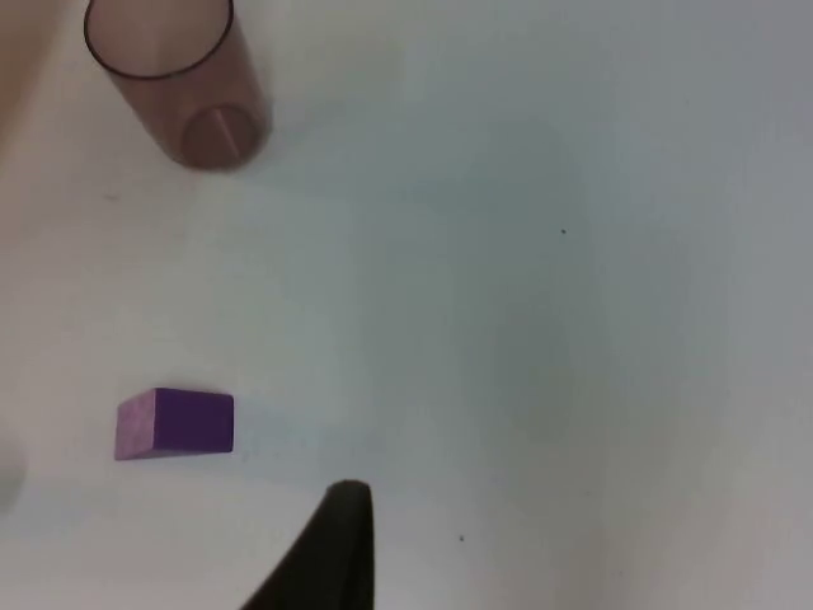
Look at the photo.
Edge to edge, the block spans 3.1 cm.
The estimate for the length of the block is 5.7 cm.
